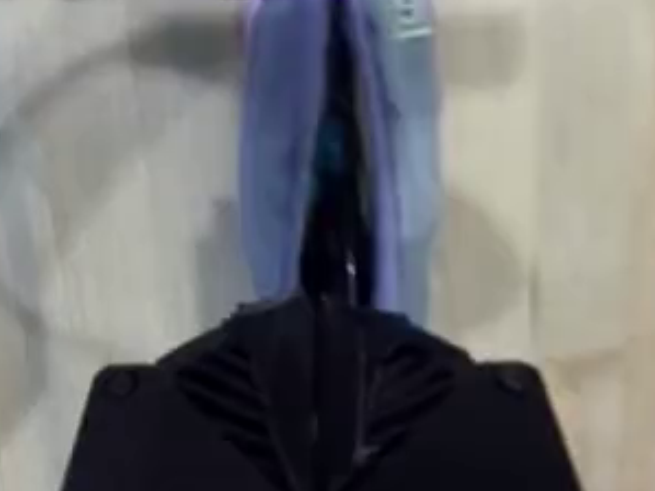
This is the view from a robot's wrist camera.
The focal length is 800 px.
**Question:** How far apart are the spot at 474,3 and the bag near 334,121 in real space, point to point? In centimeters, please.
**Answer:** 12.5 centimeters

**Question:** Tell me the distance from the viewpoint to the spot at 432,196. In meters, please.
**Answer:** 0.312 meters

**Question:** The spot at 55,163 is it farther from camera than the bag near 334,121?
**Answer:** Yep

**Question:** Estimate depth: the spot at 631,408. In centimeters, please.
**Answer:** 41.8 centimeters

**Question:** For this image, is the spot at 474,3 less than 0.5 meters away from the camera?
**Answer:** Yep

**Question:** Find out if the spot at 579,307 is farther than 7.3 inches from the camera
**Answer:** Yep

